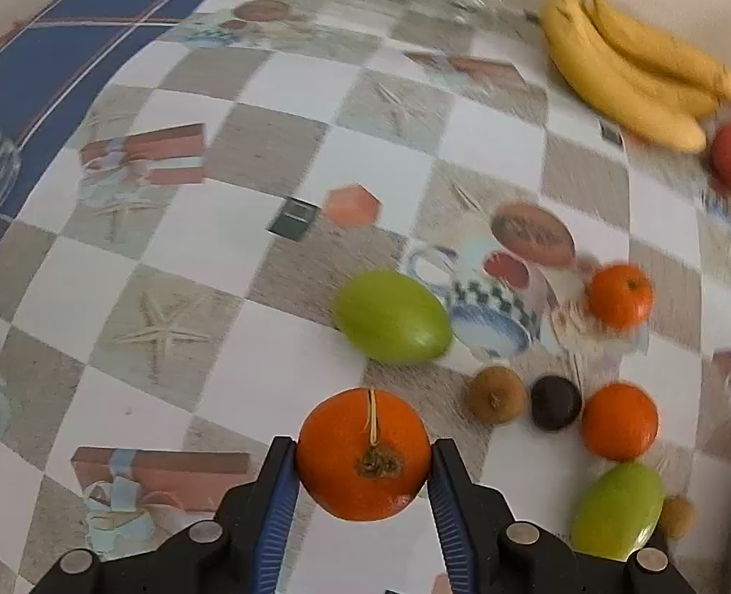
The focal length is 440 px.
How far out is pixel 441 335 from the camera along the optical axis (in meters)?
0.186

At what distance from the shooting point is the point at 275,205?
234mm

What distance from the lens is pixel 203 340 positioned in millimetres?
201

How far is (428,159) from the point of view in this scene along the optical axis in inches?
10.01

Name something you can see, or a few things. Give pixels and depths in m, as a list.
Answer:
- dark round fruit (553, 402): 0.184 m
- oval green fruit (392, 316): 0.178 m
- round orange mandarin (363, 454): 0.098 m
- small brown fruit (496, 396): 0.178 m
- checkered patterned tablecloth (179, 287): 0.211 m

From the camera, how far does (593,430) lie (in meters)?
0.176

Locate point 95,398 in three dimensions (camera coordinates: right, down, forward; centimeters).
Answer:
(-13.2, 4.8, 18.3)

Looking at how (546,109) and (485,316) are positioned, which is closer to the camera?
(485,316)

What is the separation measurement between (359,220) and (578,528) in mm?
187

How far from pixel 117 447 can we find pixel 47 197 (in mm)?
175

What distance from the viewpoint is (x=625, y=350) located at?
214 millimetres

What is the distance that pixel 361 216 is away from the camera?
0.770 feet

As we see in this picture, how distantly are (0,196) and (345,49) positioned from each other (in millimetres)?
274

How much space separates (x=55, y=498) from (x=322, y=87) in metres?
0.289

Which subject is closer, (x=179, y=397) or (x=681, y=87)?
(x=179, y=397)

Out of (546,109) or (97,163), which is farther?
(546,109)

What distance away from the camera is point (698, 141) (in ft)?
0.881

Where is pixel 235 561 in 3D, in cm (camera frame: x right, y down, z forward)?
(-2.3, 4.7, 6.6)
